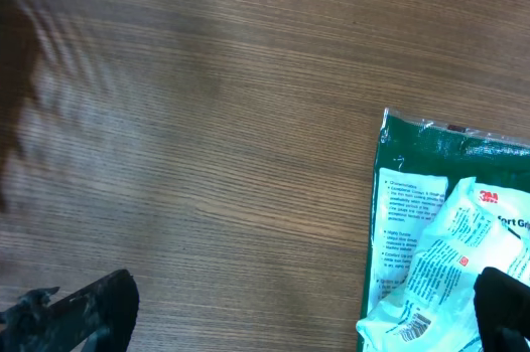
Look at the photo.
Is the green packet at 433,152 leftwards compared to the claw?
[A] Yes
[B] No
[B]
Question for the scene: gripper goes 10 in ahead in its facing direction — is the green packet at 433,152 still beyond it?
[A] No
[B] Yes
[A]
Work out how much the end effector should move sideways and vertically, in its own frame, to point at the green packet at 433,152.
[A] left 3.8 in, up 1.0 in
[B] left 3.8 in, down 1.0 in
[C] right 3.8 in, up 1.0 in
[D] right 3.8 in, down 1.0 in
[D]
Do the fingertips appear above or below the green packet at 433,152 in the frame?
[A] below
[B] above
[A]
